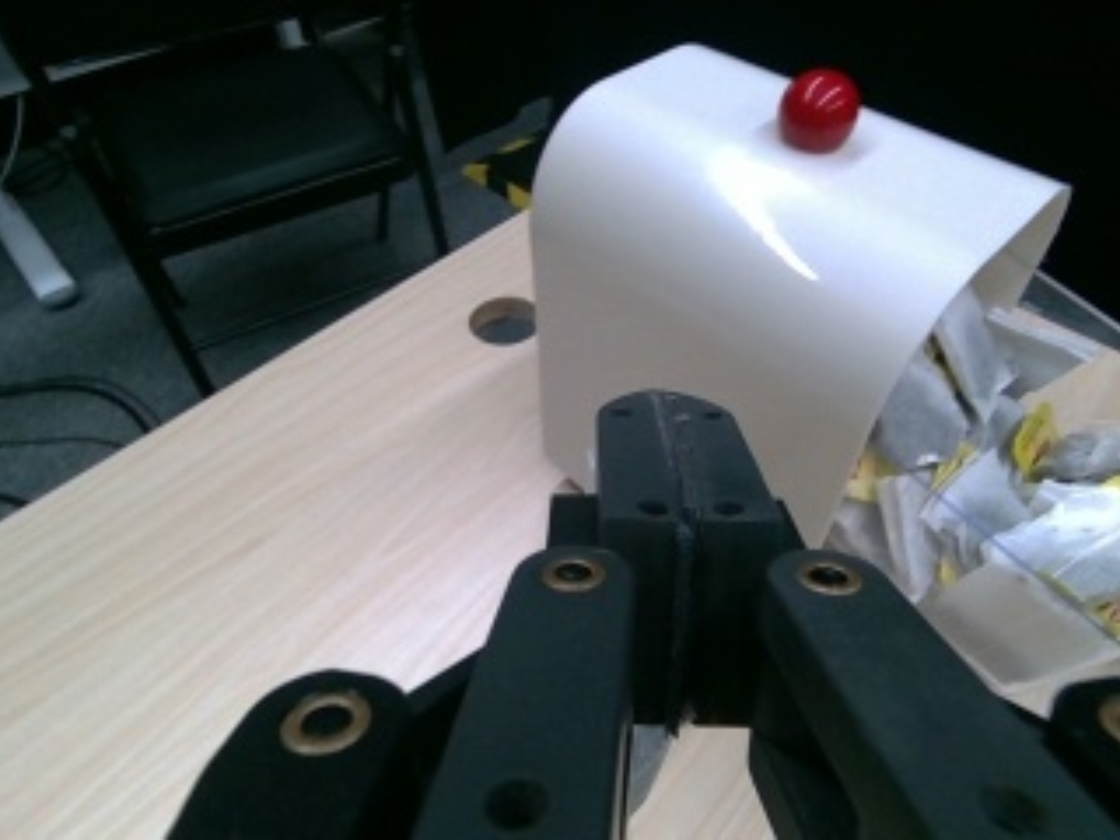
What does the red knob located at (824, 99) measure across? 2.5 centimeters
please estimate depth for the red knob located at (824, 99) 24.1 centimeters
